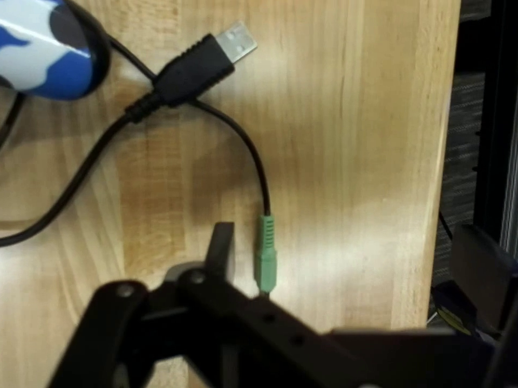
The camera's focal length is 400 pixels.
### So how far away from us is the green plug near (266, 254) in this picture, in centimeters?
Estimated at 18.1 centimeters.

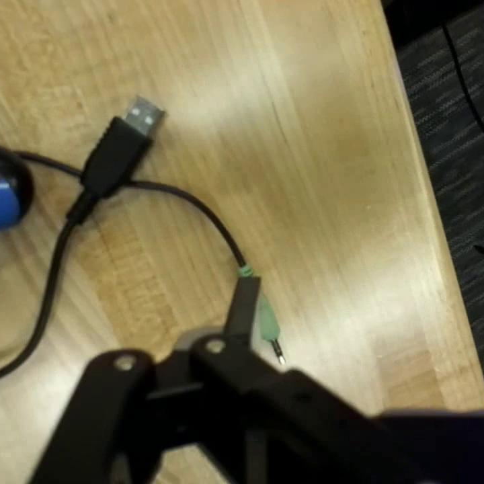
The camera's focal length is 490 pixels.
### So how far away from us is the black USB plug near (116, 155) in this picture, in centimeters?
Estimated at 18.8 centimeters.

